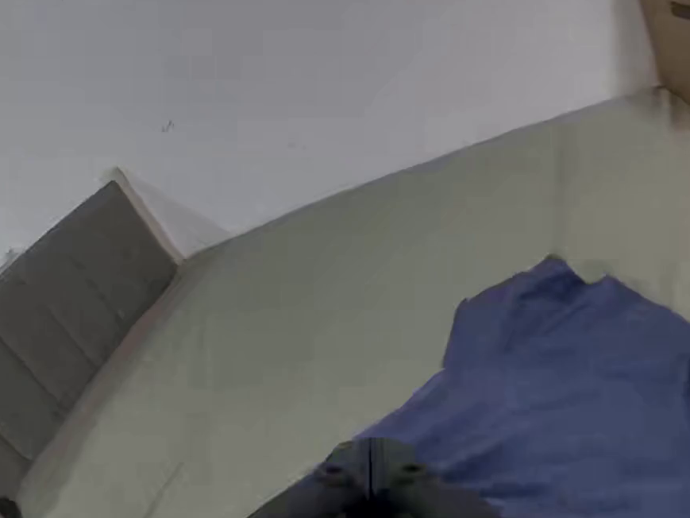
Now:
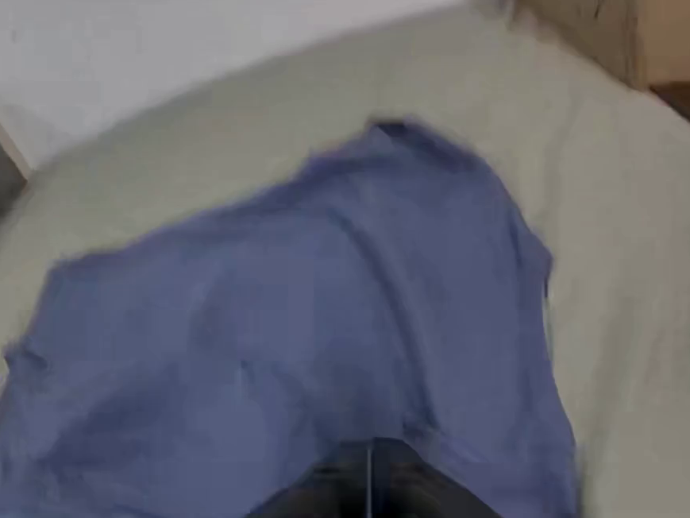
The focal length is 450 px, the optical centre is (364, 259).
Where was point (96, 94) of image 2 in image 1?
[249, 191]
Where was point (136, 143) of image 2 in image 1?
[298, 247]
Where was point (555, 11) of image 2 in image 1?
out of view
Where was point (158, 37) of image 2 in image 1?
[313, 138]
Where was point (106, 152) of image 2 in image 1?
[264, 252]
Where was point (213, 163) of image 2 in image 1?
[396, 281]
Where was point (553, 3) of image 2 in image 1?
out of view
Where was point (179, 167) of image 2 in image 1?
[355, 281]
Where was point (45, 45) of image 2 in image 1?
[195, 141]
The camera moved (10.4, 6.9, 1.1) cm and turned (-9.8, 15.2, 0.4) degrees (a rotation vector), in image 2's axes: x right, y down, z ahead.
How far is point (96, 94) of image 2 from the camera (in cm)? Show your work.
Same point in image 1: (249, 191)
Lens distortion: too large to triangulate
Estimated depth ≈ 106.9 cm
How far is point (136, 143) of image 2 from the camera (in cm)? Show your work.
Same point in image 1: (298, 247)
Lens distortion: too large to triangulate
Estimated depth ≈ 93.1 cm
